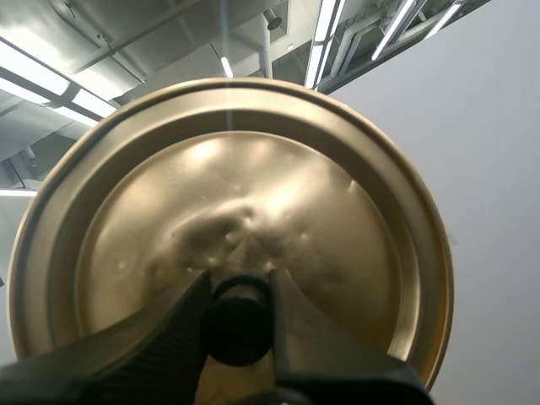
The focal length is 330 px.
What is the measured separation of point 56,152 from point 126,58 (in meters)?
1.067

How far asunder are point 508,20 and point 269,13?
204.2 centimetres

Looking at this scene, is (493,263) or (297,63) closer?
(493,263)

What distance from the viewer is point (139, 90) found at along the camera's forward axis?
2.309 m

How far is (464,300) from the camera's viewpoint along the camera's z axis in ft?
1.420

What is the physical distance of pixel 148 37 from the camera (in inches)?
70.67

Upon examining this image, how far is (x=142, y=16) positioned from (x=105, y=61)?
34.6cm

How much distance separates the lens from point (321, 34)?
213.0cm

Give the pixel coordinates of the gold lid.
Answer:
[252,194]

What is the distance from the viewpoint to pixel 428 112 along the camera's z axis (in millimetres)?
430

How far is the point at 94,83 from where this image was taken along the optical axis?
1926 mm

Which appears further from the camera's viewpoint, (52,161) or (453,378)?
(52,161)

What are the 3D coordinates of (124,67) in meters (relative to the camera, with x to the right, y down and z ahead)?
(-0.880, -0.769, 1.924)

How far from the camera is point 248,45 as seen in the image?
2390mm

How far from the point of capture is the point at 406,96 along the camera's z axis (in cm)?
43.0

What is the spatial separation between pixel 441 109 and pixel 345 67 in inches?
121.24

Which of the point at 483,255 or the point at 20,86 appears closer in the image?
the point at 483,255

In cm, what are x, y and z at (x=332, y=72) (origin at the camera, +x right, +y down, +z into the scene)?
(58.5, -124.0, 326.6)
